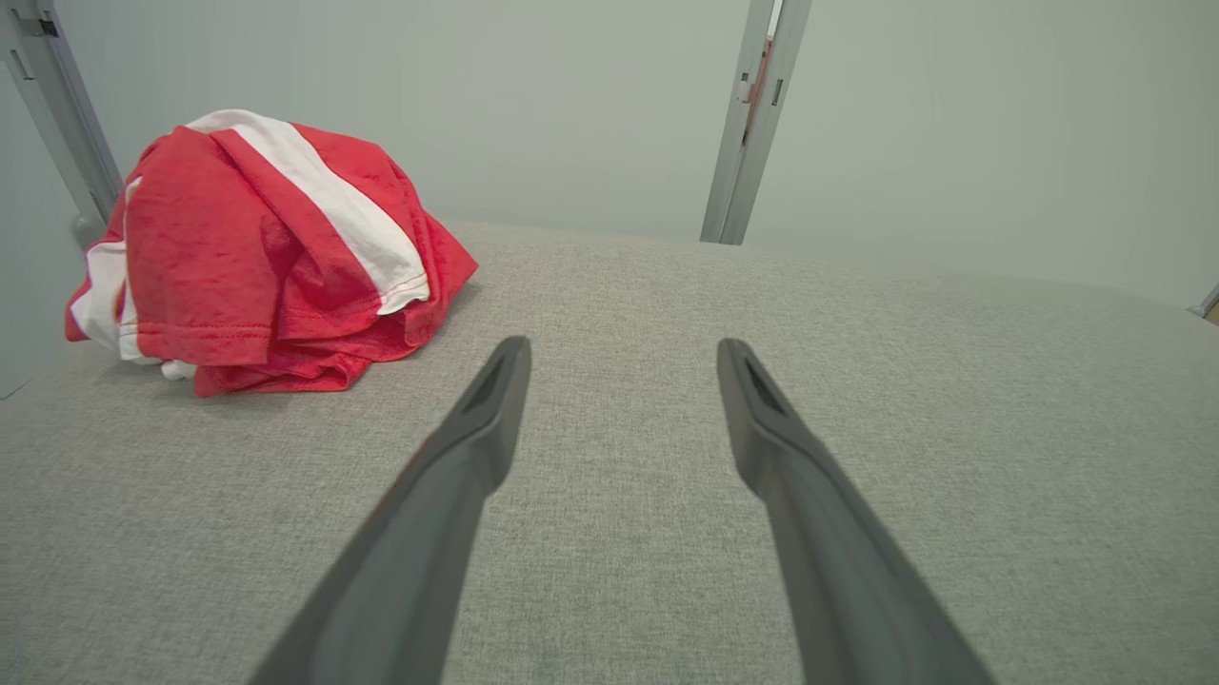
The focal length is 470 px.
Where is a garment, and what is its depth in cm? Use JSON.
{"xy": [277, 277], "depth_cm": 23.5}
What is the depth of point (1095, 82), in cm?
64.8
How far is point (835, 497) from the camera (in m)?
0.066
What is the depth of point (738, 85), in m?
0.656
